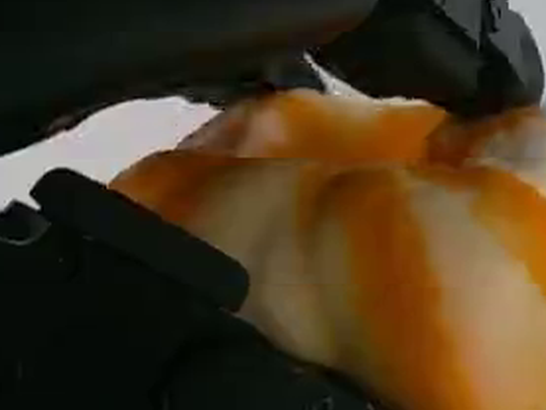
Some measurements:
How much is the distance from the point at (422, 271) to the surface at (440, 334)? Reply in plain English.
Straight line: 0.4 inches.
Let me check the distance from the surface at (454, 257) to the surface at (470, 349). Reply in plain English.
0.6 inches or so.
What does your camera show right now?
It shows a close-up of something with orange and cream stripes, with dark gripper parts around it.
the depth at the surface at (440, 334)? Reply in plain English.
About 4.8 inches.
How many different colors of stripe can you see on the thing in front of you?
Two main colors
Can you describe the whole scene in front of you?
A rounded, slightly blurry thing with bands of orange and pale cream fills much of the view. Black gripper parts reach in from the top and the lower left. A plain, pale background shows behind them.
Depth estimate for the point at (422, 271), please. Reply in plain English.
That's 4.8 inches.
